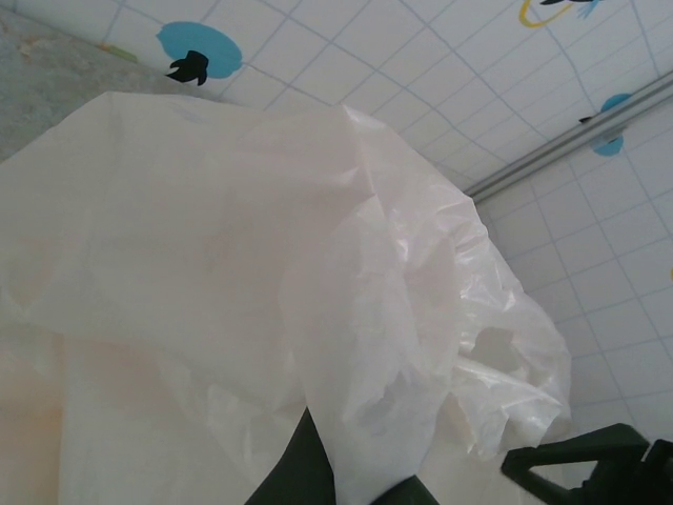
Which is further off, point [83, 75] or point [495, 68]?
Point [495, 68]

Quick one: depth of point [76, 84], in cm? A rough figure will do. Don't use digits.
Thirty-five centimetres

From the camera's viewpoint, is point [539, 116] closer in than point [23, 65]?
No

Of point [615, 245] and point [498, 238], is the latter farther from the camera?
Yes

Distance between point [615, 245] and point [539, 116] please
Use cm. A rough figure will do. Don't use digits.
Twenty-six centimetres

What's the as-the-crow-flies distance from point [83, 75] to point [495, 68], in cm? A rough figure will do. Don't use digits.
Fifty centimetres

